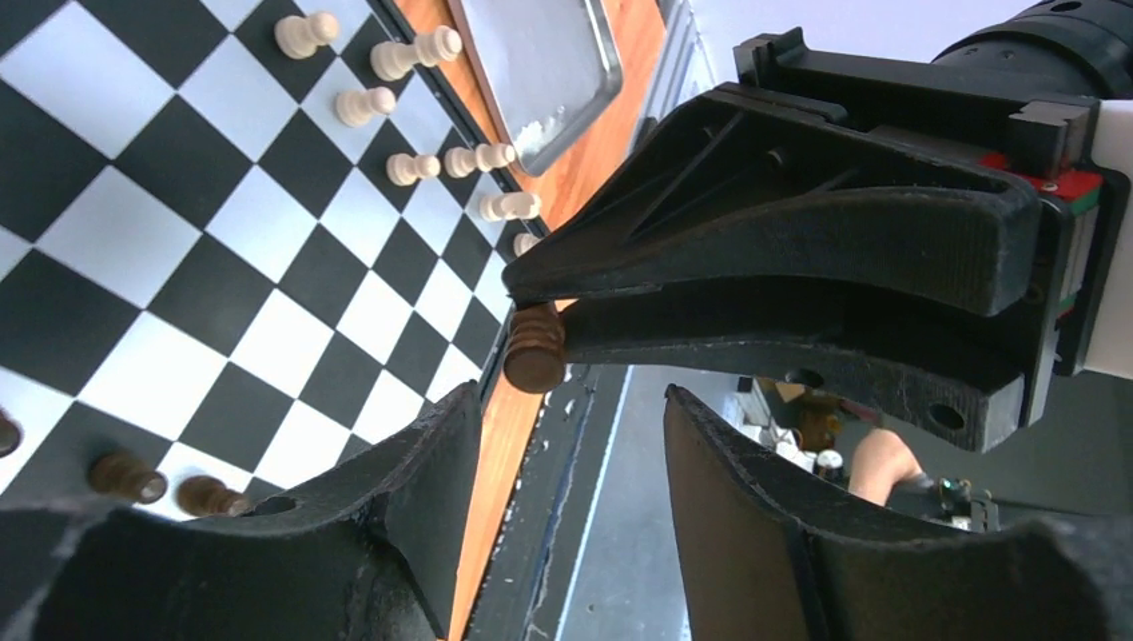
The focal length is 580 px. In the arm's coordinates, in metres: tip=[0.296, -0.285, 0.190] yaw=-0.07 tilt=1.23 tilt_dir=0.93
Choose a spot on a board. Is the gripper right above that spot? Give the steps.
Board: at (253, 297)
Spot straight below the gripper: (546, 391)
Gap right in the image ≈ 0.001 m
Gap up in the image ≈ 0.029 m
Image right, in the arm's axes = (cos(yaw), sin(yaw)) = (cos(-0.07), sin(-0.07)) = (0.998, -0.070)
Image up, in the arm's axes = (-sin(yaw), cos(yaw)) = (0.070, 0.998)
Move = gap right × image right + gap up × image up = 0.001 × (0.998, -0.070) + 0.029 × (0.070, 0.998) = (0.003, 0.029) m
Goal = tip + move = (0.296, -0.285) + (0.003, 0.029) = (0.299, -0.256) m
Distance to move = √(0.003² + 0.029²) = 0.029 m
Lined up (within 0.02 m)? 0.029 ≥ 0.02, so no
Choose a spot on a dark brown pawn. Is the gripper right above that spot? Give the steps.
Dark brown pawn: at (119, 477)
Spot straight below the gripper: (546, 391)
Gap right in the image ≈ -0.048 m
Gap up in the image ≈ -0.034 m
Image right, in the arm's axes = (cos(yaw), sin(yaw)) = (cos(-0.07), sin(-0.07)) = (0.998, -0.070)
Image up, in the arm's axes = (-sin(yaw), cos(yaw)) = (0.070, 0.998)
Move = gap right × image right + gap up × image up = -0.048 × (0.998, -0.070) + (-0.034) × (0.070, 0.998) = (-0.050, -0.031) m
Goal = tip + move = (0.296, -0.285) + (-0.050, -0.031) = (0.246, -0.316) m
Distance to move = √((-0.050)² + (-0.031)²) = 0.059 m
Lined up (within 0.02 m)? 0.059 ≥ 0.02, so no
